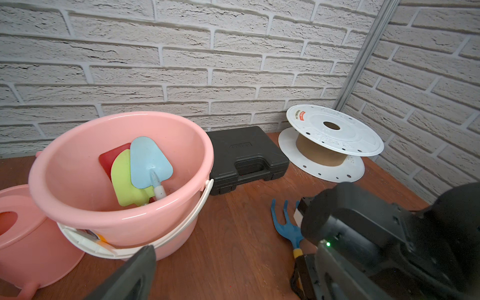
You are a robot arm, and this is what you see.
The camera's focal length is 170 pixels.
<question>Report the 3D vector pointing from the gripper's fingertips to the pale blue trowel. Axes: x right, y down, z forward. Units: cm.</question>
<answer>(-16.2, -2.8, 22.4)</answer>
